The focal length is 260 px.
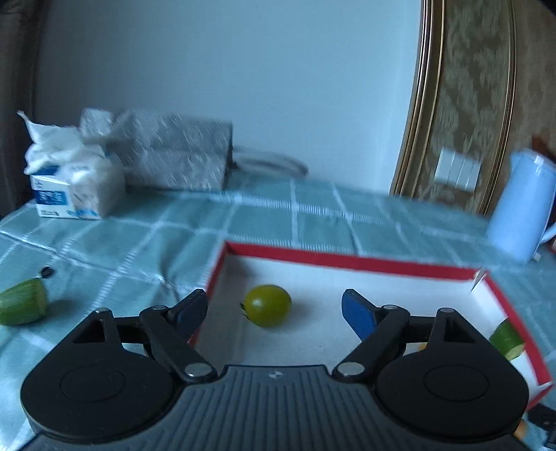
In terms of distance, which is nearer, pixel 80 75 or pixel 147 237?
pixel 147 237

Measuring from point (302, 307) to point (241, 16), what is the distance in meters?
0.70

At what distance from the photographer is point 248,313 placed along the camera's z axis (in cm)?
18.6

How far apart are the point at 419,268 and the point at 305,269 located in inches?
5.15

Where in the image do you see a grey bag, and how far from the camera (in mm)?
[181, 152], 399 mm

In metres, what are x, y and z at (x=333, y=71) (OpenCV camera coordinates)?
(0.150, -0.413, 0.569)

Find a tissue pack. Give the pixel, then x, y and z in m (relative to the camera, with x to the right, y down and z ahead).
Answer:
(67,181), at (-0.278, -0.066, 0.260)

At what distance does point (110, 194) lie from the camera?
1.042 ft

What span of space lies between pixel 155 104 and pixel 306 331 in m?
0.70

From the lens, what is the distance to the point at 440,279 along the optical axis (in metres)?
0.26

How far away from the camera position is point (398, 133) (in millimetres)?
605

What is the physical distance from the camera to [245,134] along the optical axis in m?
0.65

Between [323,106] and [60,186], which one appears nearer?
[60,186]

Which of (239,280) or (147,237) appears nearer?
(239,280)

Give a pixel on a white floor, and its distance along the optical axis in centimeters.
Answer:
[321, 309], 22.2 centimeters

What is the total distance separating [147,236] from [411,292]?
0.31 metres

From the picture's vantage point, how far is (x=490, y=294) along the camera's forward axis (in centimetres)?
22.9

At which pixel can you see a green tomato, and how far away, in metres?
[267,305], 0.185 metres

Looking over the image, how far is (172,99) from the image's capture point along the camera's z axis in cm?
60.8

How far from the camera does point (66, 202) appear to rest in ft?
0.90

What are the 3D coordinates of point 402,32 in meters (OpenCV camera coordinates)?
(0.347, -0.546, 0.490)
